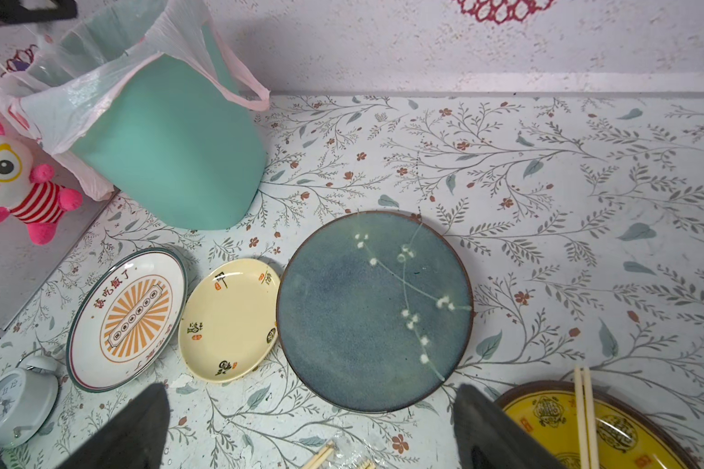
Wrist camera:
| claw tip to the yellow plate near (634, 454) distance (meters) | 0.302 |
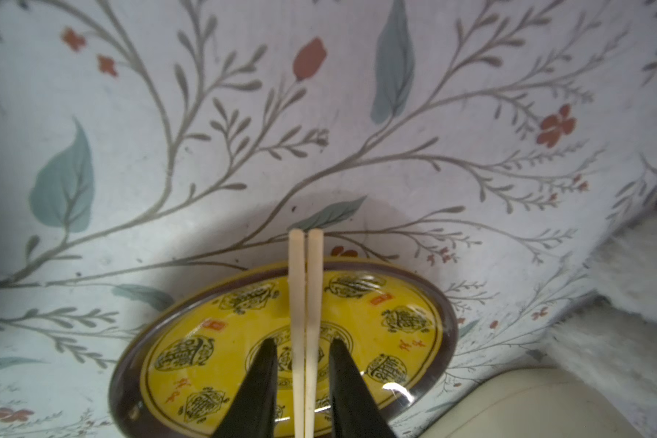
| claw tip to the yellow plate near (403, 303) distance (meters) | 0.050 |
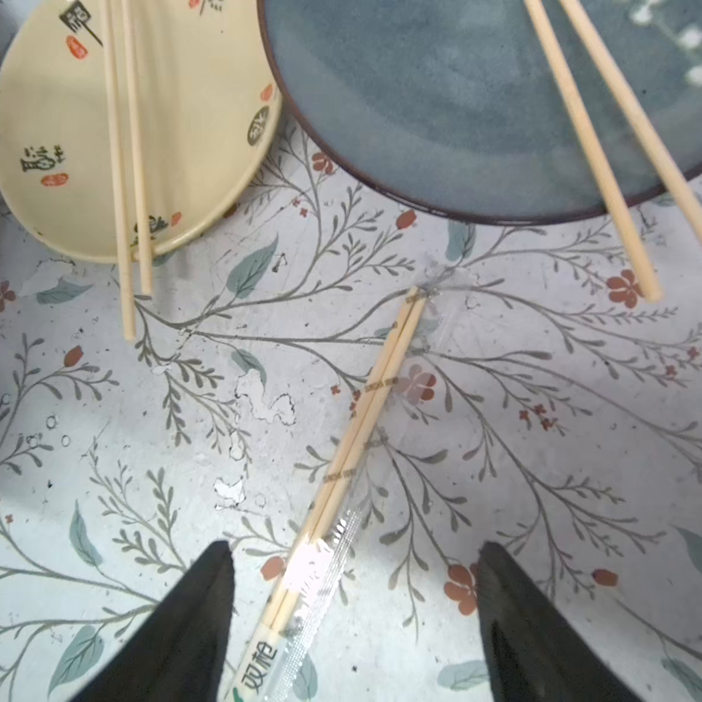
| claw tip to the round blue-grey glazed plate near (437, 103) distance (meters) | 0.165 |
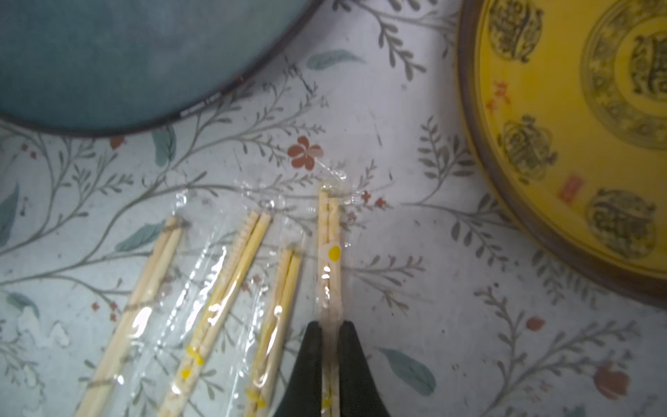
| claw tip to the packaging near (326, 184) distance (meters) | 0.059 |
